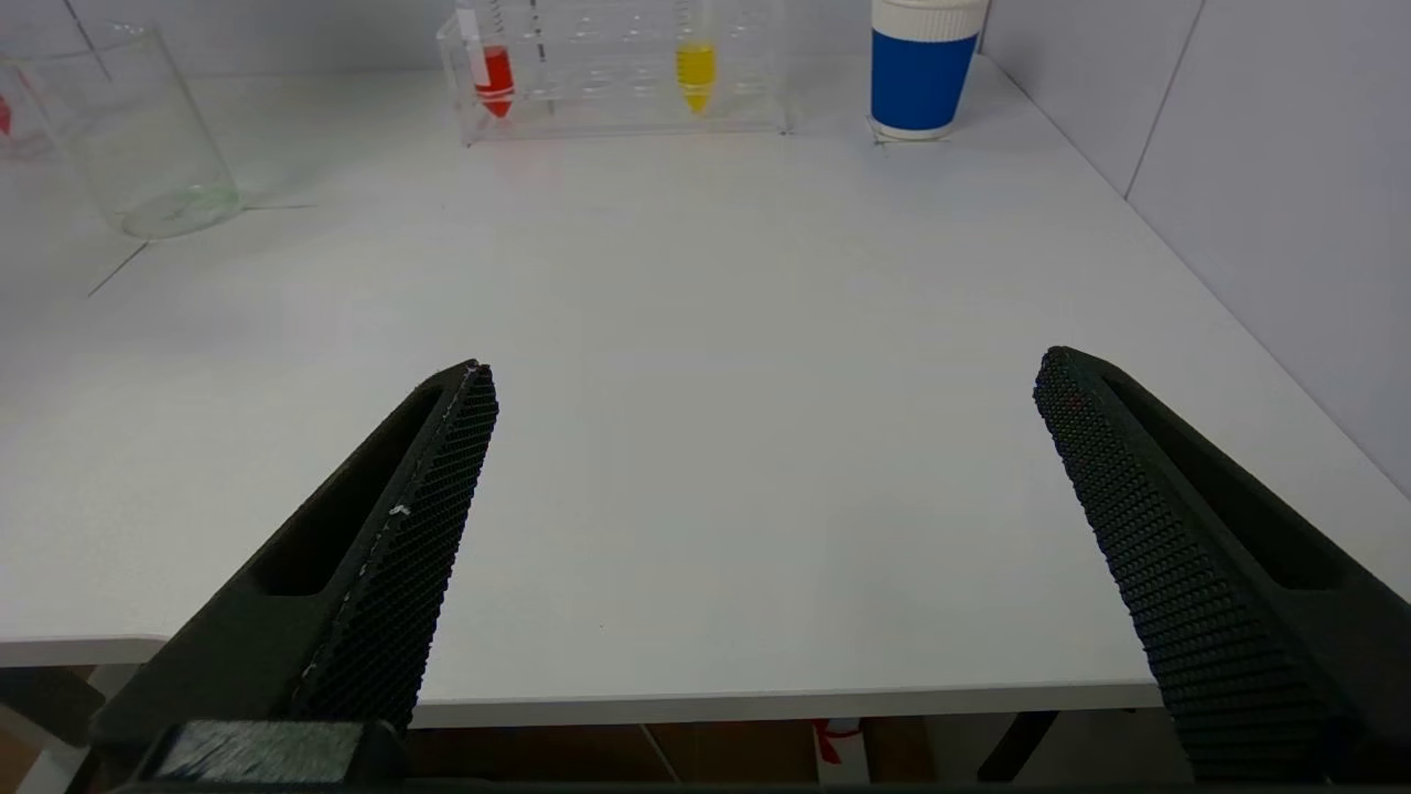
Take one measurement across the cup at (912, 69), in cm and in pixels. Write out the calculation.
True span ~ 6.1 cm
Edge pixels: (872, 69), (968, 70)
Span in the image = sqrt((968 - 872)**2 + (70 - 69)**2) = 96 px
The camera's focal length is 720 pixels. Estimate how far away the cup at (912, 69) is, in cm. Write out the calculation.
Distance from the camera = focal length * true span / span in the image = 720 * 6.1 / 96 = 45.8 cm
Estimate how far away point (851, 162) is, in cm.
47.6
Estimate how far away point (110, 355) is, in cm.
34.2
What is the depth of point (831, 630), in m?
0.228
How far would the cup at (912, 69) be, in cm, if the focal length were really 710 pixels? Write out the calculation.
Distance from the camera = focal length * true span / span in the image = 710 * 6.1 / 96 = 45.1 cm
